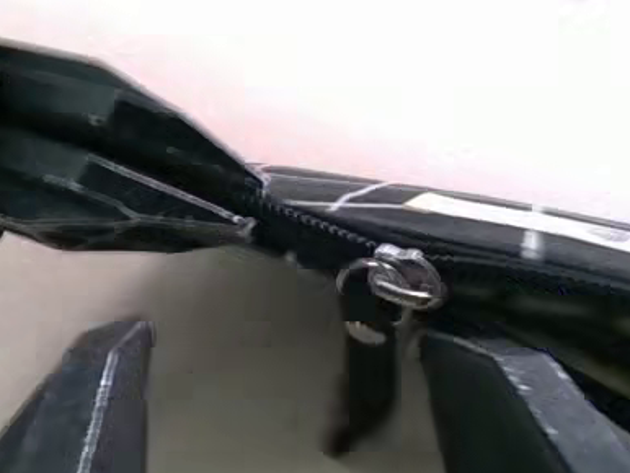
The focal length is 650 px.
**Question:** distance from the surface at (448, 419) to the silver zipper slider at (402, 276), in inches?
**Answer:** The distance is about 1.1 in.

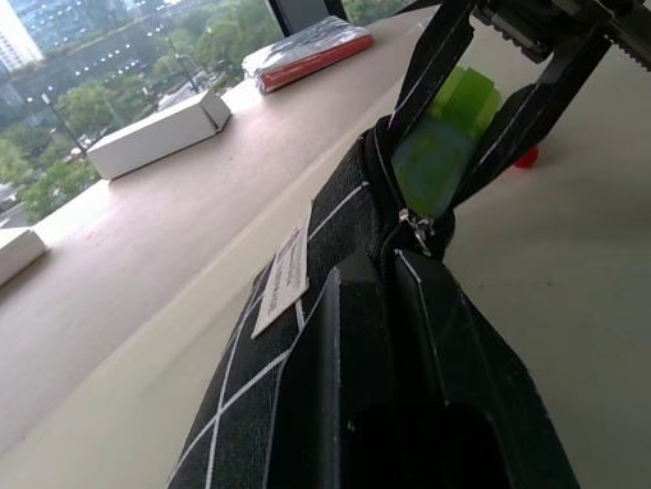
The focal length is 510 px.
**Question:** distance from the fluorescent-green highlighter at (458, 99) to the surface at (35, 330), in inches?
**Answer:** The distance is about 12.1 in.

